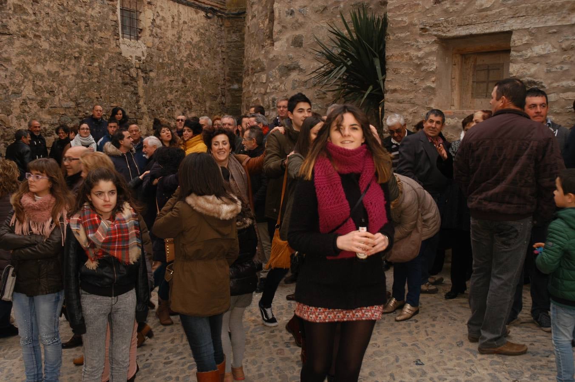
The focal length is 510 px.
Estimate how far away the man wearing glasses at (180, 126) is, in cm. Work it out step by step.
Edges: (183, 115), (178, 136)
Real size ≈ 38.5 cm
Apparent size = sqrt((183 - 178)^2 + (136 - 115)^2) = 22 px
Depth = focal length * real size / apparent size = 510 * 38.5 / 22 = 892.5 cm
